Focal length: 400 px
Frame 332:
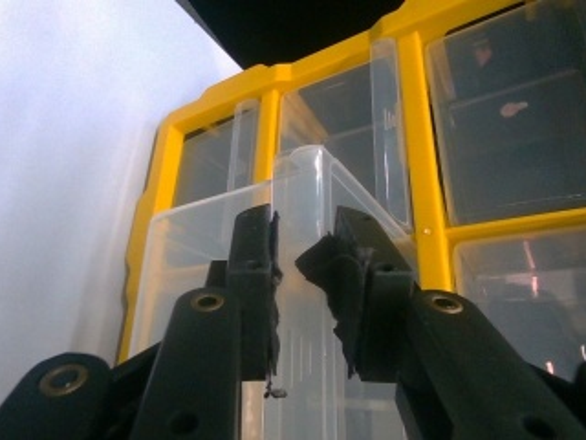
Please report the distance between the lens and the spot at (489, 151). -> 0.193 metres.
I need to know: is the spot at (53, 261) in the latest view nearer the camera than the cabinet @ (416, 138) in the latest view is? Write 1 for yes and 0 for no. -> 0
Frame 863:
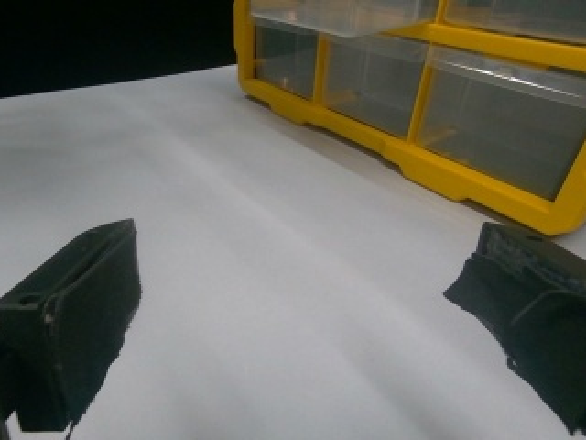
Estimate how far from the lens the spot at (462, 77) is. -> 0.296 metres.
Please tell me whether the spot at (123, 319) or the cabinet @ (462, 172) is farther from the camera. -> The cabinet @ (462, 172).
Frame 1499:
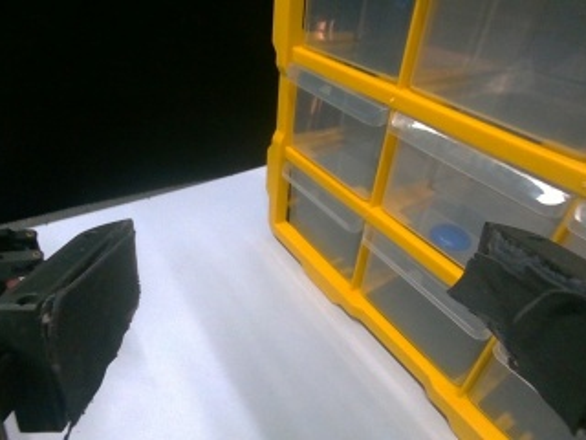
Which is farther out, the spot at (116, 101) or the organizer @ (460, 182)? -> The spot at (116, 101).
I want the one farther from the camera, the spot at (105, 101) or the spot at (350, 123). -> The spot at (105, 101).
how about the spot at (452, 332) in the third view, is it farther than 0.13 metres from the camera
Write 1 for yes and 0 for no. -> 1
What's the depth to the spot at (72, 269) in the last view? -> 0.068 metres.
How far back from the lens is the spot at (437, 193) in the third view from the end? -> 0.190 metres.
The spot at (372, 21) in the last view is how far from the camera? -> 0.277 metres.
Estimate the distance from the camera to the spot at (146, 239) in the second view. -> 0.260 metres.
